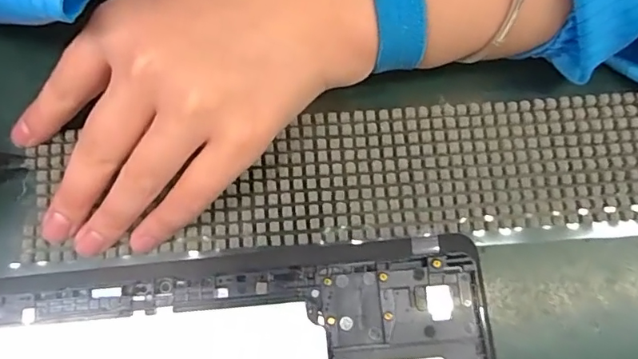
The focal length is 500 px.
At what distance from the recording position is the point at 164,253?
20.9 centimetres

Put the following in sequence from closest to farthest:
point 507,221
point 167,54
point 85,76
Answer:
point 167,54 < point 85,76 < point 507,221

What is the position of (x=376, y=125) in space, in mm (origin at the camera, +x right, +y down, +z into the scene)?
(26, -24, 226)

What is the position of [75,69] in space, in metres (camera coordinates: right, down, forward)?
(-0.093, -0.042, 0.187)

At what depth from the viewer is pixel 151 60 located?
164 mm

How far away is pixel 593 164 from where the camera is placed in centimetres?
22.6

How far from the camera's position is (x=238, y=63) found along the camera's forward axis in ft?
0.57

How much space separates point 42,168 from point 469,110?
0.634ft

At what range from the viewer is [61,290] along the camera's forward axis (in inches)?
7.24

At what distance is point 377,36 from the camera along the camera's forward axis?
0.19 metres

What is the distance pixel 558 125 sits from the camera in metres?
0.23

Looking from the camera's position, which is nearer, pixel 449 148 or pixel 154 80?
pixel 154 80

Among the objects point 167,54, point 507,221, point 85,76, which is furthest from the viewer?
point 507,221

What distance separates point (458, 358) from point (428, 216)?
0.06 m

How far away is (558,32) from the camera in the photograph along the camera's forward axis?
0.20m

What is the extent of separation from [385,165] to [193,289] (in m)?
0.10

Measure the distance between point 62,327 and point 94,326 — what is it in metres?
0.01

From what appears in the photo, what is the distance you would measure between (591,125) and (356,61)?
11.5cm

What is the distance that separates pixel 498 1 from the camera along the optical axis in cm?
19.2

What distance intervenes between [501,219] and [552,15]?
85 millimetres

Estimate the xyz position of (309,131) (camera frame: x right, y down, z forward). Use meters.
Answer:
(-0.004, -0.021, 0.223)

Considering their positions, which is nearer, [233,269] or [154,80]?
[154,80]

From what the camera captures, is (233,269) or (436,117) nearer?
(233,269)
